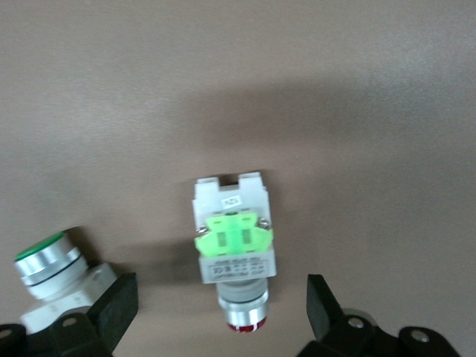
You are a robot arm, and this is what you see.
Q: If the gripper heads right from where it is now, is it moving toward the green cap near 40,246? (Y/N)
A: N
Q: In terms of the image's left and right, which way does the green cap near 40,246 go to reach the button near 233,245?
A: right
